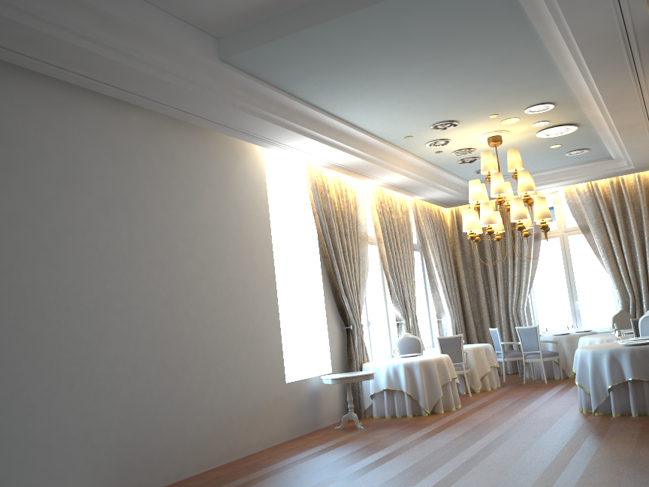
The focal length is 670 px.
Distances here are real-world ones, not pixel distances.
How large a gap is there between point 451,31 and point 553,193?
9.78 m

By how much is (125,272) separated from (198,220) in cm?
146

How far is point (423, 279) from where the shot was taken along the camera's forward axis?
15313 mm

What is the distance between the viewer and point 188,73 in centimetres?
677

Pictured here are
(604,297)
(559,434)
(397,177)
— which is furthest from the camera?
(604,297)

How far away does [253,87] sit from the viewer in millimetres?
7617

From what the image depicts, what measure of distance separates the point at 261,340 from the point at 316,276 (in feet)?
6.86

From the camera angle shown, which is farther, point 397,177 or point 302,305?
point 397,177

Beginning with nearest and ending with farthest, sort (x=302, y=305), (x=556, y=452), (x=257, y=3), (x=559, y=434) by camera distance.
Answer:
(x=257, y=3), (x=556, y=452), (x=559, y=434), (x=302, y=305)

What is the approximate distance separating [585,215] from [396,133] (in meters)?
6.62

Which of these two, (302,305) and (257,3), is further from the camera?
(302,305)

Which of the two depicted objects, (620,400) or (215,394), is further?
(620,400)

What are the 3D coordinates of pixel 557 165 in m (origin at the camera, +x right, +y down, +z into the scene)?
(4.89, -1.63, 14.05)

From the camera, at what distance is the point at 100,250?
22.0 ft

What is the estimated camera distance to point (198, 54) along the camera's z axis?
6.59 meters

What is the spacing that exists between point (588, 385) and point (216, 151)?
5.80 m

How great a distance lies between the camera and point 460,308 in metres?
15.9

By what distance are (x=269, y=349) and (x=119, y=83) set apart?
4.17m

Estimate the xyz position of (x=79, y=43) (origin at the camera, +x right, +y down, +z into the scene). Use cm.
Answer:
(-211, -172, 566)

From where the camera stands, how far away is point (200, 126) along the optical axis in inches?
334

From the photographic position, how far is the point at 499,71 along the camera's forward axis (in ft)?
26.7

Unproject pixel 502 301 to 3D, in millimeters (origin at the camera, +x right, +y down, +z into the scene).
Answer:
(4110, 1347, 15534)

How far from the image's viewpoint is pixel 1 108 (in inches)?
233
